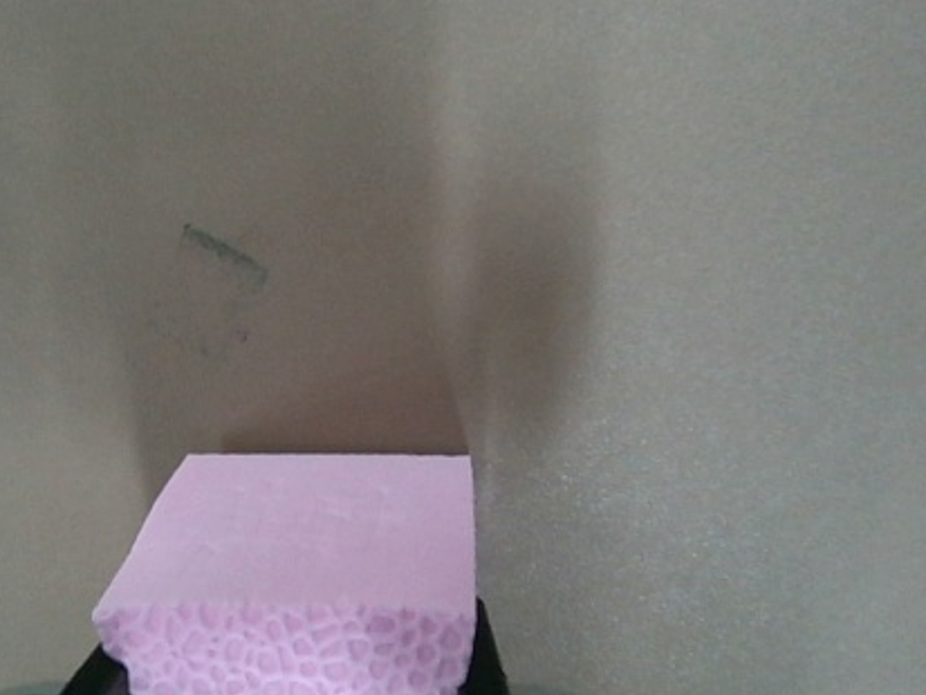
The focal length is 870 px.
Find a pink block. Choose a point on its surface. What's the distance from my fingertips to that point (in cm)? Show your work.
Where the fingertips would meet: pixel (304, 674), depth: about 16.4 cm
Pink block: pixel (285, 615), depth: about 12.5 cm
Forward = object depth - fingertip depth = 12.5 - 16.4 = -3.9 cm
Right of the fingertips: about 0.0 cm
Down from the fingertips: about -2.3 cm
Straight-line distance = sqrt(forward^2 + right^2 + down^2) = sqrt((-3.9)^2 + 0.0^2 + (-2.3)^2) = 4.5 cm
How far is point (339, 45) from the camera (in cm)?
16.5
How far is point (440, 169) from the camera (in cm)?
16.9
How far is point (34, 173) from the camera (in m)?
0.180
